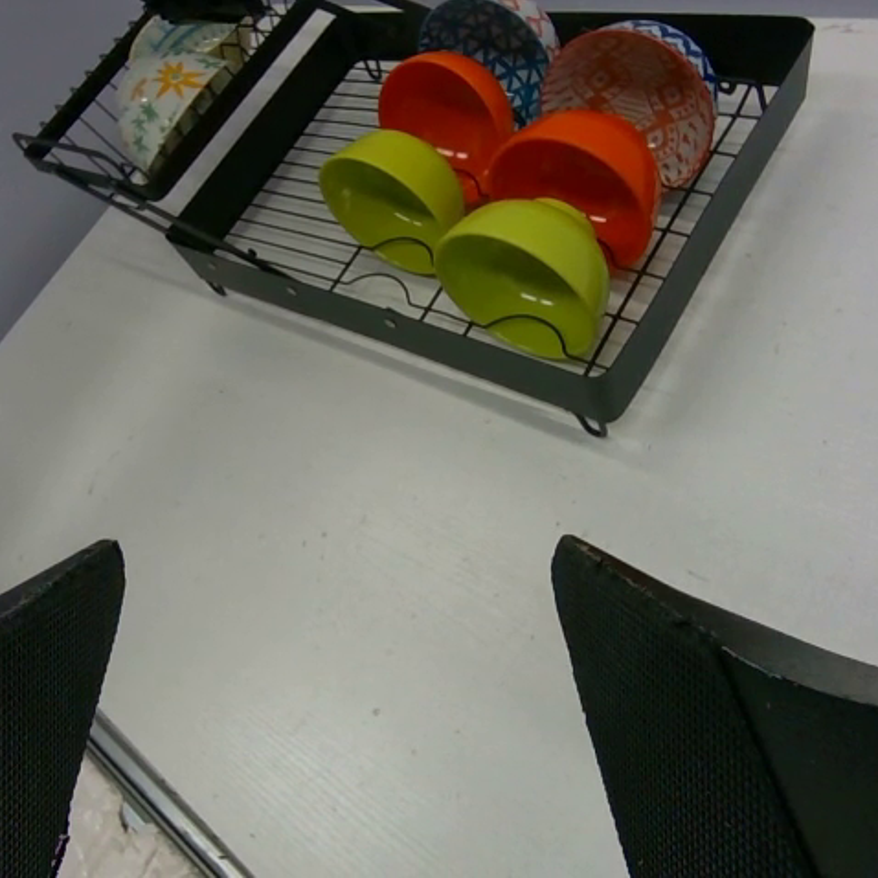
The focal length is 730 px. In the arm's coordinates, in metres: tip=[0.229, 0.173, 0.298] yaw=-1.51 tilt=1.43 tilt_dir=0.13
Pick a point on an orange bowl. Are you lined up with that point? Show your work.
Orange bowl: at (585, 160)
Where the gripper would land if it went straight down: (572, 739)
Offset right in the image ≈ 0.070 m
Offset up in the image ≈ 0.295 m
Image right, in the arm's axes = (cos(yaw), sin(yaw)) = (cos(-1.51), sin(-1.51)) = (0.061, -0.998)
Image up, in the arm's axes = (-sin(yaw), cos(yaw)) = (0.998, 0.061)
Move = offset right * image right + offset up * image up = 0.070 * (0.061, -0.998) + 0.295 * (0.998, 0.061) = (0.299, -0.052) m
Goal = tip + move = (0.229, 0.173) + (0.299, -0.052) = (0.528, 0.121) m
Length of the move = sqrt(0.299^2 + (-0.052)^2) = 0.303 m
Lined up (within 0.02 m)? 0.303 >= 0.02, so no
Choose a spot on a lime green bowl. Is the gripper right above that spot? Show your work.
Lime green bowl: at (397, 175)
Where the gripper would land if it went straight down: (572, 739)
Offset right in the image ≈ -0.040 m
Offset up in the image ≈ 0.323 m
Image right, in the arm's axes = (cos(yaw), sin(yaw)) = (cos(-1.51), sin(-1.51)) = (0.061, -0.998)
Image up, in the arm's axes = (-sin(yaw), cos(yaw)) = (0.998, 0.061)
Move = offset right * image right + offset up * image up = -0.040 * (0.061, -0.998) + 0.323 * (0.998, 0.061) = (0.320, 0.060) m
Goal = tip + move = (0.229, 0.173) + (0.320, 0.060) = (0.549, 0.233) m
Length of the move = sqrt(0.320^2 + 0.060^2) = 0.326 m
Lined up (within 0.02 m)? 0.326 >= 0.02, so no
